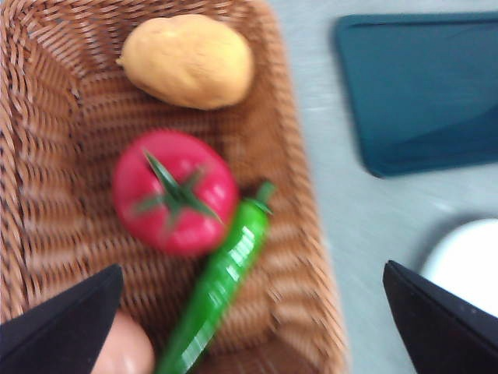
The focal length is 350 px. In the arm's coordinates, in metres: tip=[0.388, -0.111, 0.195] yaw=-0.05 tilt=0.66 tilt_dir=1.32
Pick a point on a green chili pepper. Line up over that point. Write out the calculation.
Green chili pepper: at (222, 284)
Going straight down, the gripper lands at: (229, 282)
Offset right in the picture ≈ -0.005 m
Offset up in the picture ≈ -0.001 m
Picture right, in the arm's axes = (cos(yaw), sin(yaw)) = (cos(-0.05), sin(-0.05)) = (0.999, -0.050)
Picture up, in the arm's axes = (-sin(yaw), cos(yaw)) = (0.050, 0.999)
Move = offset right · picture right + offset up · picture up = -0.005 · (0.999, -0.050) + (-0.001) · (0.050, 0.999) = (-0.005, -0.001) m
New position = tip + move = (0.388, -0.111) + (-0.005, -0.001) = (0.383, -0.112) m
Length of the move = √((-0.005)² + (-0.001)²) = 0.005 m
Lined up before moving (within 0.02 m)? 0.005 < 0.02, so yes
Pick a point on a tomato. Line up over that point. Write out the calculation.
Tomato: at (175, 192)
Going straight down, the gripper lands at: (229, 282)
Offset right in the picture ≈ -0.037 m
Offset up in the picture ≈ 0.051 m
Picture right, in the arm's axes = (cos(yaw), sin(yaw)) = (cos(-0.05), sin(-0.05)) = (0.999, -0.050)
Picture up, in the arm's axes = (-sin(yaw), cos(yaw)) = (0.050, 0.999)
Move = offset right · picture right + offset up · picture up = -0.037 · (0.999, -0.050) + 0.051 · (0.050, 0.999) = (-0.034, 0.053) m
New position = tip + move = (0.388, -0.111) + (-0.034, 0.053) = (0.354, -0.058) m
Length of the move = √((-0.034)² + 0.053²) = 0.063 m
Lined up before moving (within 0.02 m)? 0.063 ≥ 0.02, so no
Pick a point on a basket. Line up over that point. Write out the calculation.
Basket: at (54, 149)
Going straight down, the gripper lands at: (229, 282)
Offset right in the picture ≈ -0.125 m
Offset up in the picture ≈ 0.092 m
Picture right, in the arm's axes = (cos(yaw), sin(yaw)) = (cos(-0.05), sin(-0.05)) = (0.999, -0.050)
Picture up, in the arm's axes = (-sin(yaw), cos(yaw)) = (0.050, 0.999)
Move = offset right · picture right + offset up · picture up = -0.125 · (0.999, -0.050) + 0.092 · (0.050, 0.999) = (-0.120, 0.098) m
New position = tip + move = (0.388, -0.111) + (-0.120, 0.098) = (0.268, -0.013) m
Length of the move = √((-0.120)² + 0.098²) = 0.155 m
Lined up before moving (within 0.02 m)? 0.155 ≥ 0.02, so no
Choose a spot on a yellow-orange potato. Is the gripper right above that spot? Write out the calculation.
Yellow-orange potato: at (188, 59)
Going straight down, the gripper lands at: (229, 282)
Offset right in the picture ≈ -0.032 m
Offset up in the picture ≈ 0.147 m
Picture right, in the arm's axes = (cos(yaw), sin(yaw)) = (cos(-0.05), sin(-0.05)) = (0.999, -0.050)
Picture up, in the arm's axes = (-sin(yaw), cos(yaw)) = (0.050, 0.999)
Move = offset right · picture right + offset up · picture up = -0.032 · (0.999, -0.050) + 0.147 · (0.050, 0.999) = (-0.025, 0.148) m
New position = tip + move = (0.388, -0.111) + (-0.025, 0.148) = (0.363, 0.037) m
Length of the move = √((-0.025)² + 0.148²) = 0.150 m
Lined up (within 0.02 m)? 0.150 ≥ 0.02, so no
